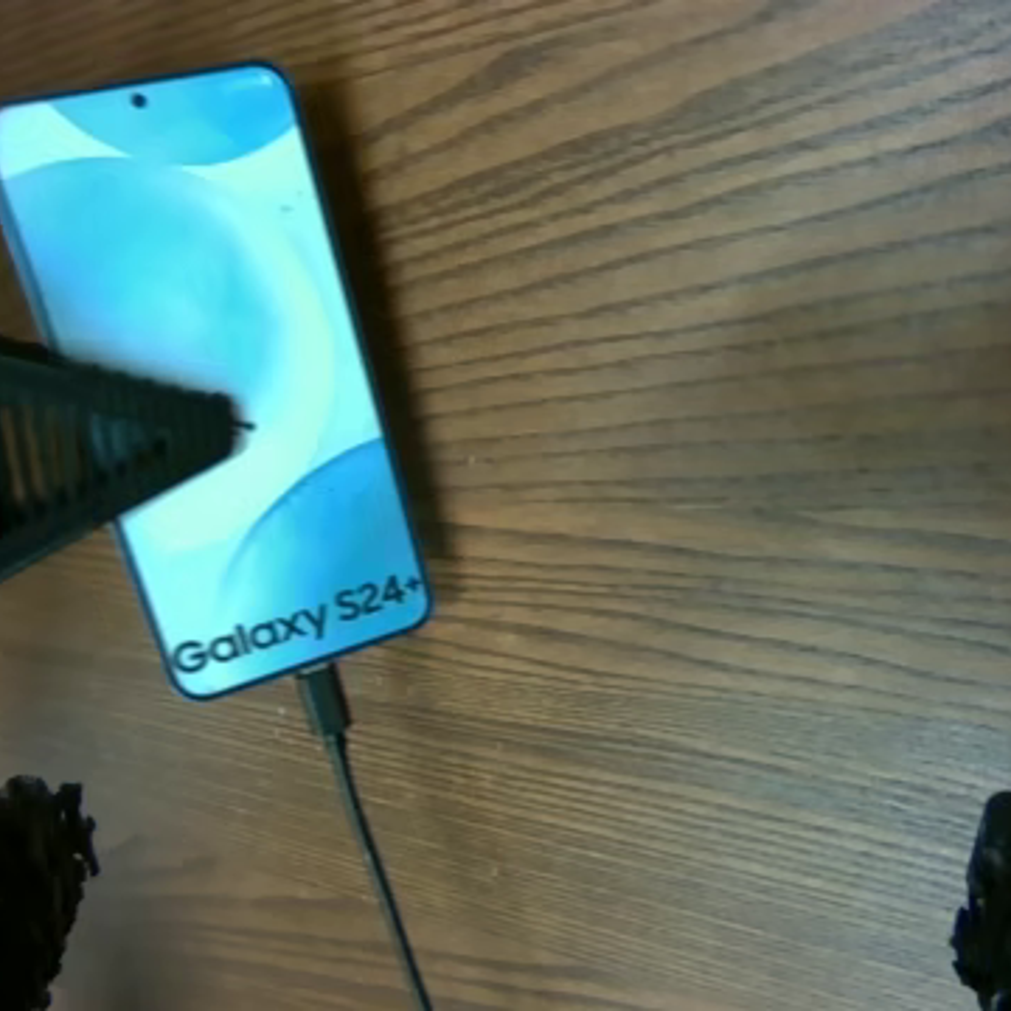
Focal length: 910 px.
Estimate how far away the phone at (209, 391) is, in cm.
22.7
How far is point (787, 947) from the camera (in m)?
0.265
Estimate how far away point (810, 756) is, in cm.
24.4
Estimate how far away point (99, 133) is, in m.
0.212
